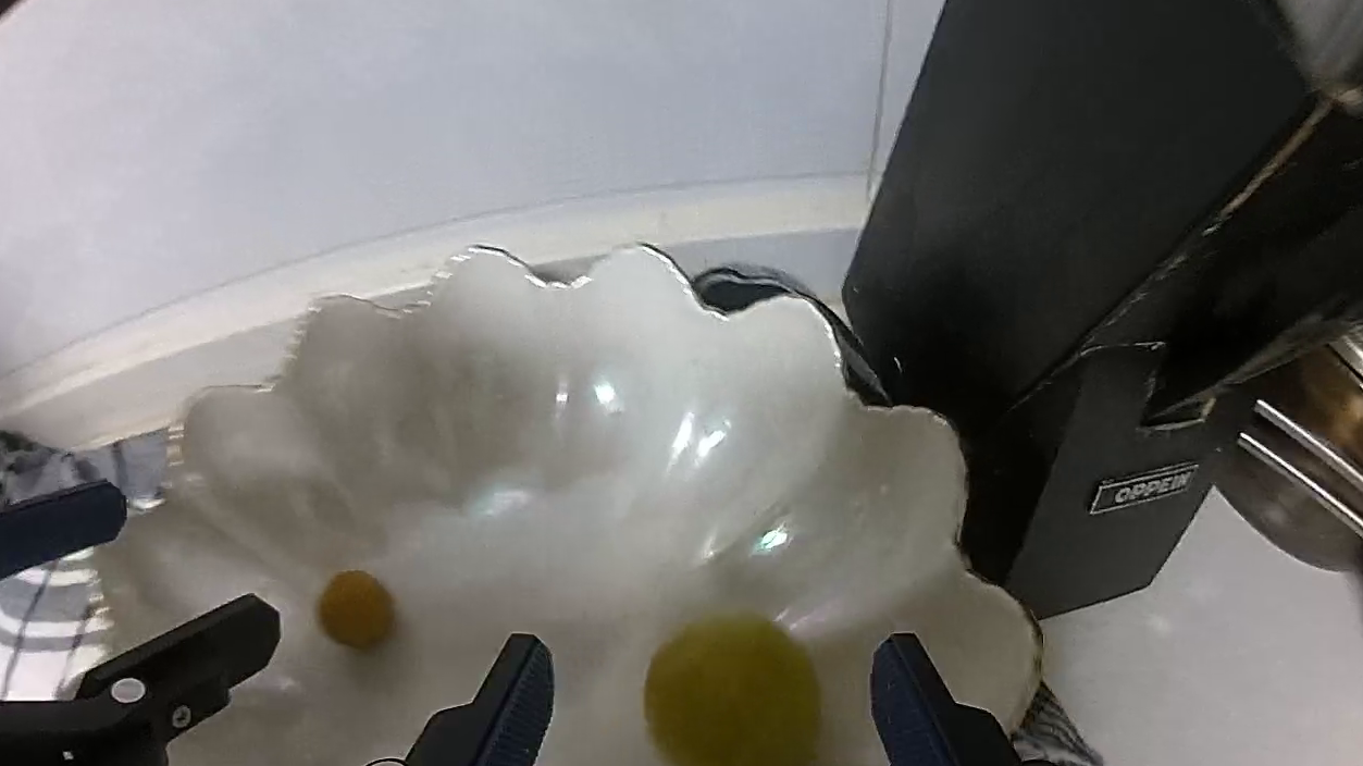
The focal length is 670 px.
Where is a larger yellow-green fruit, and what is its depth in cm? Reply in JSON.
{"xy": [730, 691], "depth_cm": 15.4}
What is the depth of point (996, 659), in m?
0.141
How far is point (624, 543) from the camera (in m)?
0.224
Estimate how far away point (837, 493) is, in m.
0.197
